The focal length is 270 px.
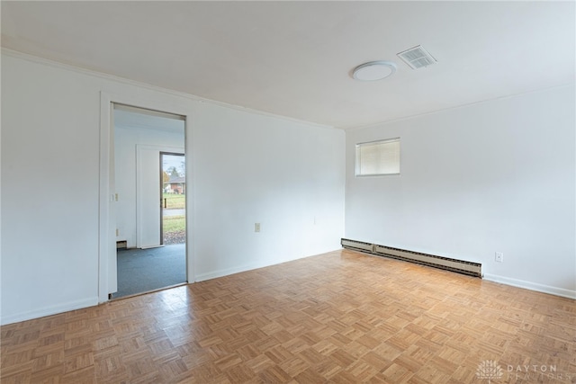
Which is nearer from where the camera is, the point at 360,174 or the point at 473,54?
the point at 473,54

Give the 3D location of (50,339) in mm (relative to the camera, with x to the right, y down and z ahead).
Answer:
(-1848, 1150, 2098)

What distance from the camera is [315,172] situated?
15.7 feet

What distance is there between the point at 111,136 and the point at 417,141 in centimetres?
411

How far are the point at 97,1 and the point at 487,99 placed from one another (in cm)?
407

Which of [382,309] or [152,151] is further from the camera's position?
[152,151]

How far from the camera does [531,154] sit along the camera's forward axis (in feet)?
10.4

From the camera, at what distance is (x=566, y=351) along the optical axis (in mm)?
1970

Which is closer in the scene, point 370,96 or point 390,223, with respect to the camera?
point 370,96

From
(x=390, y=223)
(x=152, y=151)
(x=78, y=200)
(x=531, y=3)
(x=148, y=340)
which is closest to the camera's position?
(x=531, y=3)

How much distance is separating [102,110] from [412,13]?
9.41 ft

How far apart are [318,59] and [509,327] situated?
9.29ft

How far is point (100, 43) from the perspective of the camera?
6.97 ft

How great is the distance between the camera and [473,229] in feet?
11.9

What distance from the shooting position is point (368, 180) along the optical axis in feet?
16.0

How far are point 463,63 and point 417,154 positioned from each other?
1910mm

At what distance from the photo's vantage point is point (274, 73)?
8.72ft

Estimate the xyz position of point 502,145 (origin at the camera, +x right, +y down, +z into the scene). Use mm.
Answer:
(2680, -584, 3361)

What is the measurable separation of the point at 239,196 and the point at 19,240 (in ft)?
7.35

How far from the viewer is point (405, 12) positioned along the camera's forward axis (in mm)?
1724

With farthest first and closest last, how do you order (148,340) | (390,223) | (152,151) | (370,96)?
(152,151)
(390,223)
(370,96)
(148,340)

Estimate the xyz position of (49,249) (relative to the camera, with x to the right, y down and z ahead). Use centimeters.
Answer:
(-220, 53, 247)

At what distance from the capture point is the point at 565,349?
199 cm
